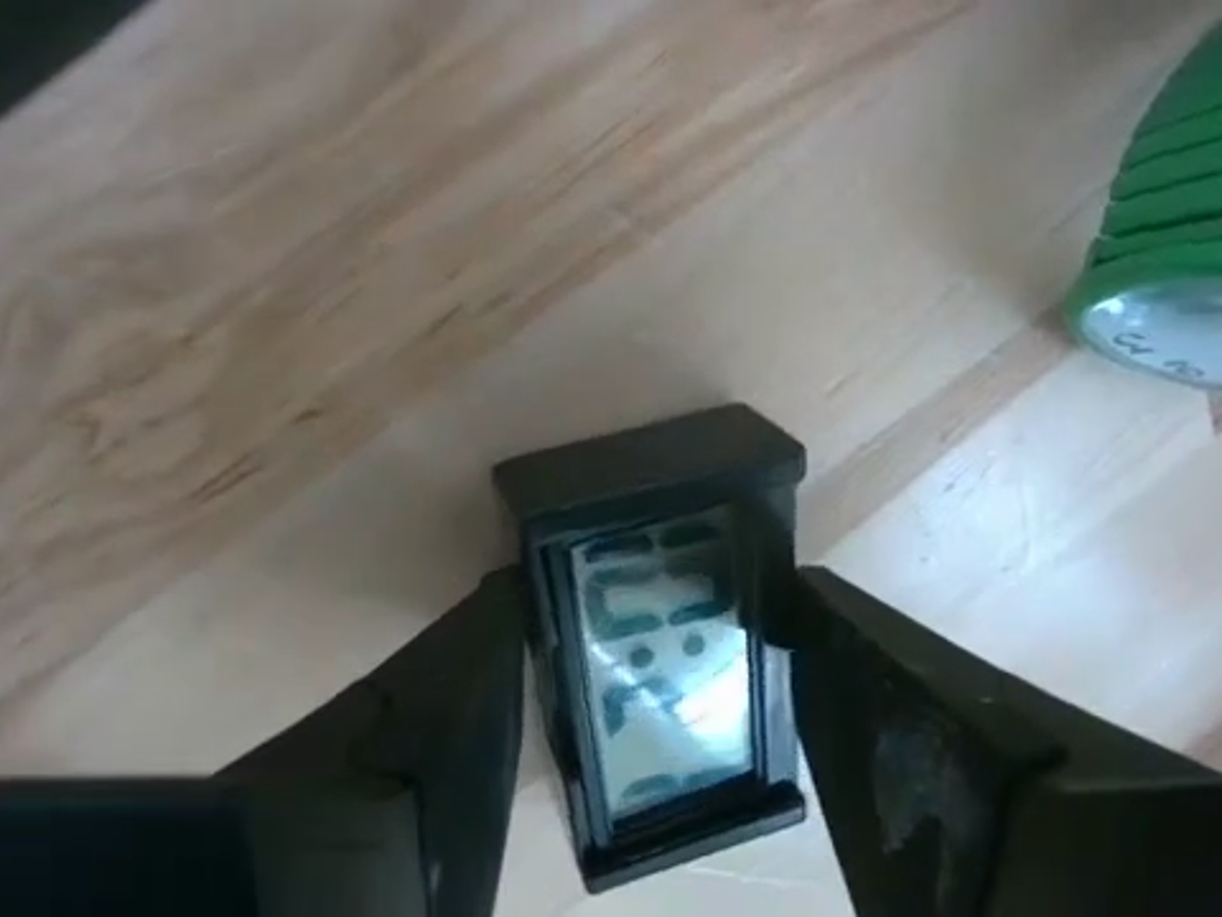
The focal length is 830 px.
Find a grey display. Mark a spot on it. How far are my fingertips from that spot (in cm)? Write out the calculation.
Where the fingertips would meet: pixel (662, 611), depth ≈ 11.0 cm
Grey display: pixel (653, 510), depth ≈ 8.3 cm
Ahead = object depth - fingertip depth = 8.3 - 11.0 = -2.7 cm
Right of the fingertips ≈ -0.3 cm
Down from the fingertips ≈ -1.5 cm
Total distance = √(ahead² + right² + down²) = √((-2.7)² + (-0.3)² + (-1.5)²) = 3.1 cm
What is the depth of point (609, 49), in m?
0.076
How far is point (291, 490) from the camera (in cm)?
8.7
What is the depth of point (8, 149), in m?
0.068
